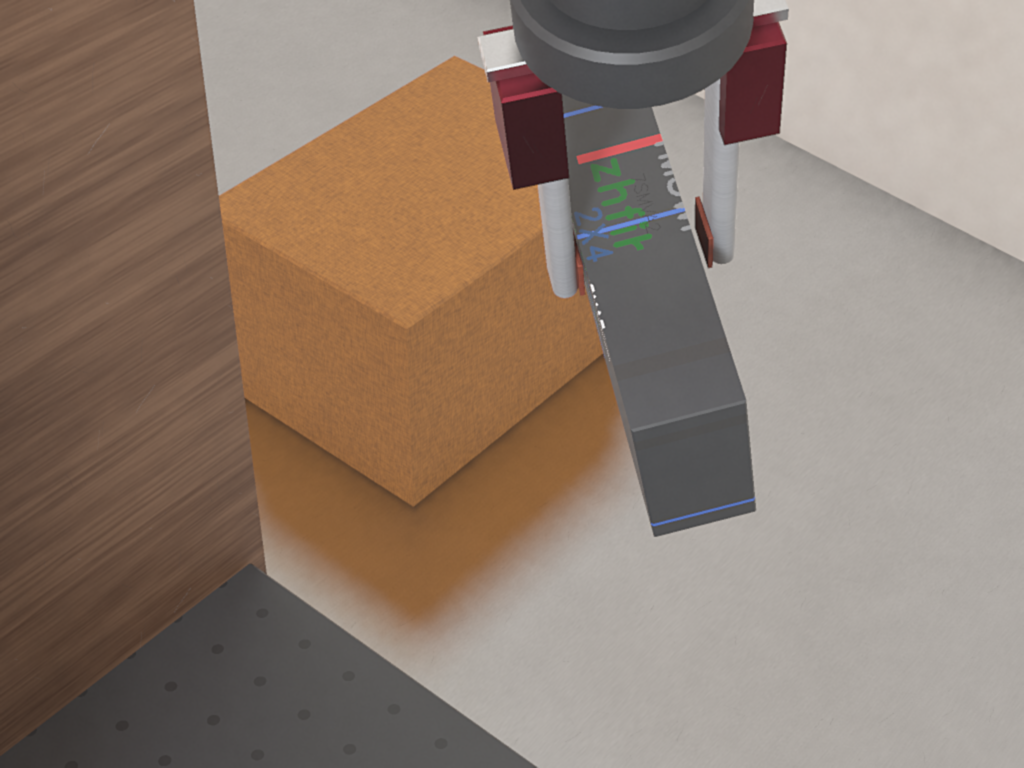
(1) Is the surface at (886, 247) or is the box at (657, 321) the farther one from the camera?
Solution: The surface at (886, 247), I'd say.
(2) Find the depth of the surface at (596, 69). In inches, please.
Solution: Around 19.6 in.
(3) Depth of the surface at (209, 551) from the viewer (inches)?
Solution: I'd estimate 37.5 in.
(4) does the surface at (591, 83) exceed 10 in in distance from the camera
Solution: Yes
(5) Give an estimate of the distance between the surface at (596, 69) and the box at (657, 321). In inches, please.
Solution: Around 4.8 in, point to point.
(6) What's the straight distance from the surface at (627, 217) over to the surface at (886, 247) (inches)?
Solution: I get 88.5 in.
